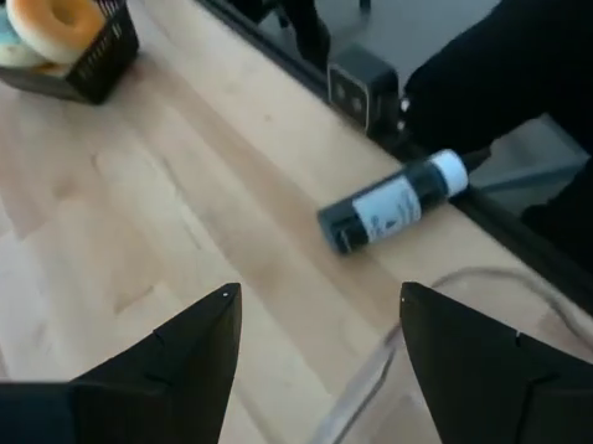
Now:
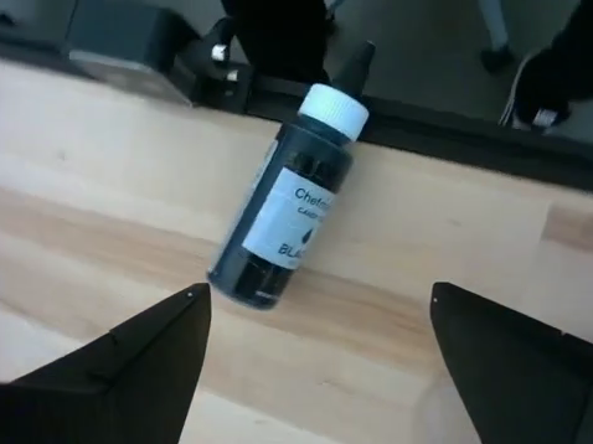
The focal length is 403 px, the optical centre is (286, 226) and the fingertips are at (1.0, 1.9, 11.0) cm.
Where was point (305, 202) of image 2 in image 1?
[404, 203]
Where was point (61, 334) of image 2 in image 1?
[189, 210]
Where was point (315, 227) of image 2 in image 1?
[397, 223]
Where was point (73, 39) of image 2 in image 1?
[337, 58]
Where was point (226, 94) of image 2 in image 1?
[387, 137]
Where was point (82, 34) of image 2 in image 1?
[343, 58]
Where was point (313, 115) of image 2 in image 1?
[438, 163]
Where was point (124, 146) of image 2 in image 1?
[308, 134]
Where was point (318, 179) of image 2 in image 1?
[419, 195]
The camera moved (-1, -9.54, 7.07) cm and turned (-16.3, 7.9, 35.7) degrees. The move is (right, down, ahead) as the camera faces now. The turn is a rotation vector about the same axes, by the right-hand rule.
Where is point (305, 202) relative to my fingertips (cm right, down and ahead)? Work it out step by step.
Match in image 1: (404, 203)
Lens distortion: small
Without the rotation = (404, 203) rotated by (16.3, -7.9, -35.7) degrees = (283, 39)
Disparity in y = 39 − 202 = -163 px
Pixels from centre = 39 − 226 = -187 px
Depth = (focal length × move down − pixels from centre × move ahead) ÷ disparity = (403 × (-9.54) − (-187) × 7.07) ÷ (-163) = (-3844.62 − (-1322.09)) ÷ (-163) = -2522.53 ÷ (-163) = 15.5 cm
Right of the camera = (x − centre x) × depth ÷ focal length = (305 − 286) × 15.5 ÷ 403 = 0.7 cm
Down from the camera = (y − centre y) × depth ÷ focal length = (202 − 226) × 15.5 ÷ 403 = -0.9 cm
Offset = (right, down, depth) − fingertips = (0.7, -0.9, 15.5) − (1.0, 1.9, 11.0) = (-0.3, -2.8, 4.5) cm
Would closing now pinch that exact spot? no
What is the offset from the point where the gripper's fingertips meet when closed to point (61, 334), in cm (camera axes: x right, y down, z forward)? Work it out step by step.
Match in image 1: (189, 210)
Lens distortion: small
Without the rotation = (189, 210) rotated by (16.3, -7.9, -35.7) degrees = (101, 179)
Disparity in y = 179 − 334 = -155 px
Pixels from centre = 179 − 226 = -47 px
Depth = (focal length × move down − pixels from centre × move ahead) ÷ disparity = (403 × (-9.54) − (-47) × 7.07) ÷ (-155) = (-3844.62 − (-332.29)) ÷ (-155) = -3512.33 ÷ (-155) = 22.7 cm
Right of the camera = (x − centre x) × depth ÷ focal length = (61 − 286) × 22.7 ÷ 403 = -12.7 cm
Down from the camera = (y − centre y) × depth ÷ focal length = (334 − 226) × 22.7 ÷ 403 = 6.1 cm
Offset = (right, down, depth) − fingertips = (-12.7, 6.1, 22.7) − (1.0, 1.9, 11.0) = (-13.7, 4.2, 11.7) cm
Would closing now pinch that exact spot? no
